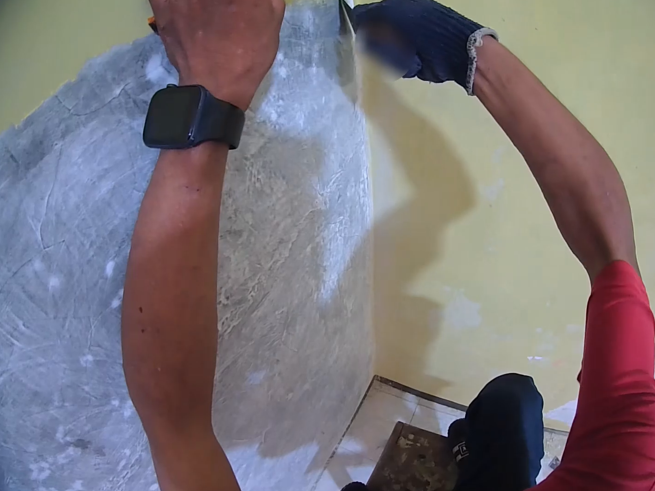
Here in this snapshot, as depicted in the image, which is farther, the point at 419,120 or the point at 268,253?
the point at 419,120

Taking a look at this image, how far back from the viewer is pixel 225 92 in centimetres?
14.1

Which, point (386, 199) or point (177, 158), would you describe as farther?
point (386, 199)

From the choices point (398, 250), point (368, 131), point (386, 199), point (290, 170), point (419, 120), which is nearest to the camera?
point (290, 170)

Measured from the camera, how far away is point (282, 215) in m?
0.339

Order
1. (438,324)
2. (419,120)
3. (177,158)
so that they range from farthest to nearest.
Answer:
(438,324), (419,120), (177,158)

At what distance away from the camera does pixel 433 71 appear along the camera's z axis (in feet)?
0.657

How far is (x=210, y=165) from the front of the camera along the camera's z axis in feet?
0.494

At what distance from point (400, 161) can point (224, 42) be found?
0.428m

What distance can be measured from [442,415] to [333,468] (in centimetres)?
63.9

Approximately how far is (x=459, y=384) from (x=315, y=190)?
3.356 ft

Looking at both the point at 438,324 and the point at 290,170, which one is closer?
the point at 290,170

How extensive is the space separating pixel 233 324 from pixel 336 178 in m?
0.266

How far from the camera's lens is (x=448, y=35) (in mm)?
162

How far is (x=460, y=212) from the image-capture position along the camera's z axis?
503mm

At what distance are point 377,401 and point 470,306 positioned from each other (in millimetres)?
1040

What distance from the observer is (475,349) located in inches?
30.30

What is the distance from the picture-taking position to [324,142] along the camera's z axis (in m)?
0.374

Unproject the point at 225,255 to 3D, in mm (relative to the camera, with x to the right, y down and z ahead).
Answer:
(-102, 10, 272)

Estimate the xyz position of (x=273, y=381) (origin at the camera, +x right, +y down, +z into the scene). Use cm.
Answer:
(-9.3, 22.6, 42.7)

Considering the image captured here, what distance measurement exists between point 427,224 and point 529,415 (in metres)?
0.425

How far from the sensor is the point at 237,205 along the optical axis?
0.268 meters

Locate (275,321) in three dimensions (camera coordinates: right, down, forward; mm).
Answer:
(-75, 107, 388)
